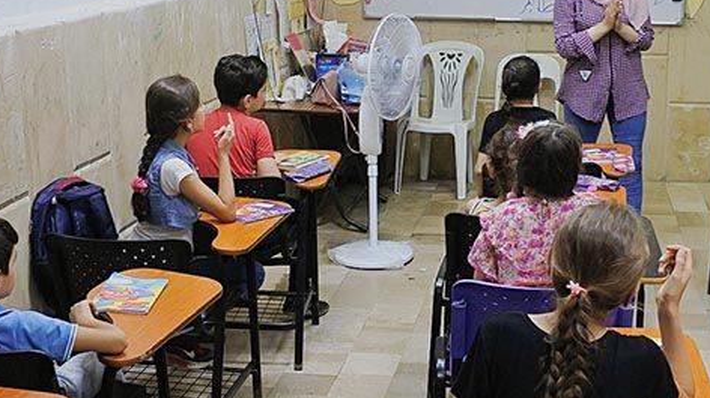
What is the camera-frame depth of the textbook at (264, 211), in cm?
386.5
